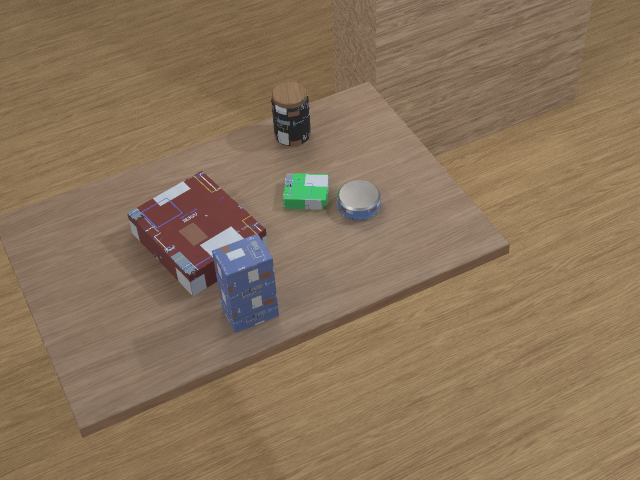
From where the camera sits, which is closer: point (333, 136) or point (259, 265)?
point (259, 265)

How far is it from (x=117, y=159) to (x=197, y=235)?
154.3 centimetres

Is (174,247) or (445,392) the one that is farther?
(445,392)

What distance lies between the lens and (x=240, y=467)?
8.704ft

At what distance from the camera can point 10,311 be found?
302.2cm

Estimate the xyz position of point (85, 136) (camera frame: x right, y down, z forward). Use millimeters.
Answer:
(-782, -345, 3514)

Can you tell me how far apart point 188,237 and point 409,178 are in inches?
18.64

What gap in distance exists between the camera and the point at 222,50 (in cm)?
379.5

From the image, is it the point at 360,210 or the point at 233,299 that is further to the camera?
the point at 360,210

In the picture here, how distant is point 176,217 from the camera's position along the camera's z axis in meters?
2.005

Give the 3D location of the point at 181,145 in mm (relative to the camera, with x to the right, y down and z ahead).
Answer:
(-455, -311, 3465)

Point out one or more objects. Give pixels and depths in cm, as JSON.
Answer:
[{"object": "jar", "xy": [291, 114], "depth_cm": 214.1}]

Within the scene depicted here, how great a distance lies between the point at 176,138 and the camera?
348.9 centimetres

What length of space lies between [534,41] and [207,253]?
167.7 centimetres

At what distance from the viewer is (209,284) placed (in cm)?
196.1

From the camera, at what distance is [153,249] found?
6.566ft

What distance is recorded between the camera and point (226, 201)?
2029 millimetres

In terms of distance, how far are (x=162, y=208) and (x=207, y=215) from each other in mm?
91
